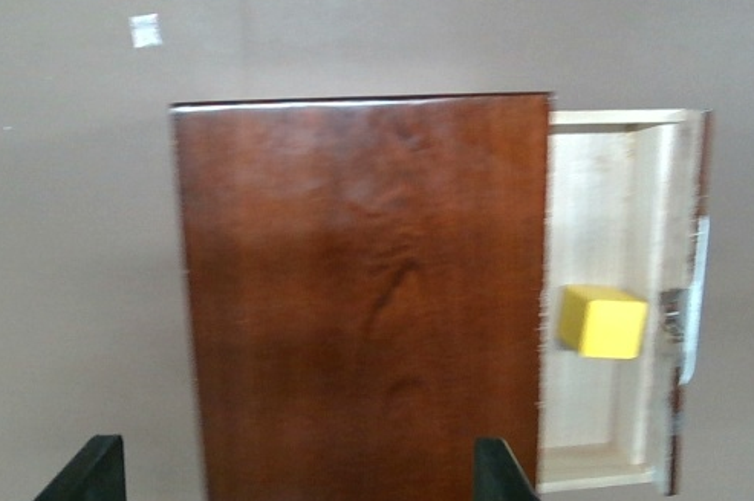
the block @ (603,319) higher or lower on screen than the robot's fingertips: higher
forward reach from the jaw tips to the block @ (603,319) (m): 0.310
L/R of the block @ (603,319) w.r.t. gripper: right
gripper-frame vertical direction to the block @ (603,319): down
